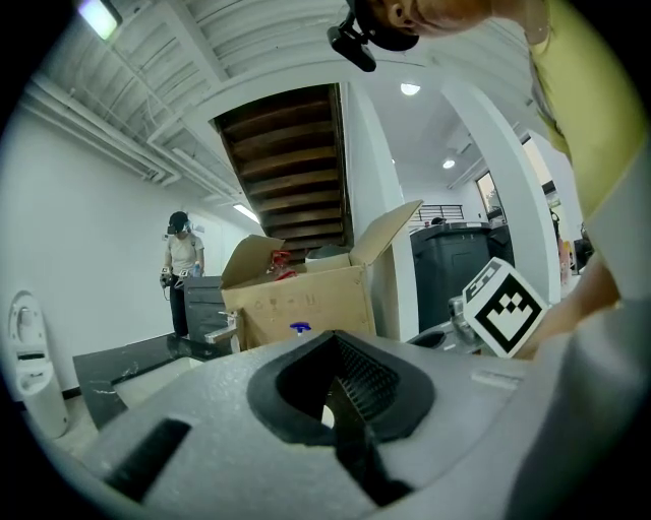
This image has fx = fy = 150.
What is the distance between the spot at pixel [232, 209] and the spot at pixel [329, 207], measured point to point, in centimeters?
244.4 centimeters
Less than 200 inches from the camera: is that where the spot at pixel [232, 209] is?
yes
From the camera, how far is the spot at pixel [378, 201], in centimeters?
80.1 centimeters
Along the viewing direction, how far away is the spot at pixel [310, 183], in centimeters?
171.7 centimeters
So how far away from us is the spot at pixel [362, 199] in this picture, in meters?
1.303 meters
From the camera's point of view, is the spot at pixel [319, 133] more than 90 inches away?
no
